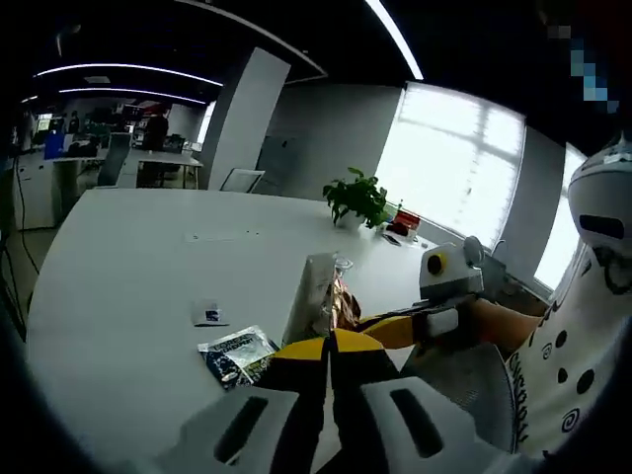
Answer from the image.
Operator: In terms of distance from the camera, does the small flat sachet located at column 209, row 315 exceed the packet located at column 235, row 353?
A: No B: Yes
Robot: B
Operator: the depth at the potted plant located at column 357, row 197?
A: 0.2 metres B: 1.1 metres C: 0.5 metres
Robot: B
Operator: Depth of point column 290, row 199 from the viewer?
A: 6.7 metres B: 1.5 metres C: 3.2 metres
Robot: B
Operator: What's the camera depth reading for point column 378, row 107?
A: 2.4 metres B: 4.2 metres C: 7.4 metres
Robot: A
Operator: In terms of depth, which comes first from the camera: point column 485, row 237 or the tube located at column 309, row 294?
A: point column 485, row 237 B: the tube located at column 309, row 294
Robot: B
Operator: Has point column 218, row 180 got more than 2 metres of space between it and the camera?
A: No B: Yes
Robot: B
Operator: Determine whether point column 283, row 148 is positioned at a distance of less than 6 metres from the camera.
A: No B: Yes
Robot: B
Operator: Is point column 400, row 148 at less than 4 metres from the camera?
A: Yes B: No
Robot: A
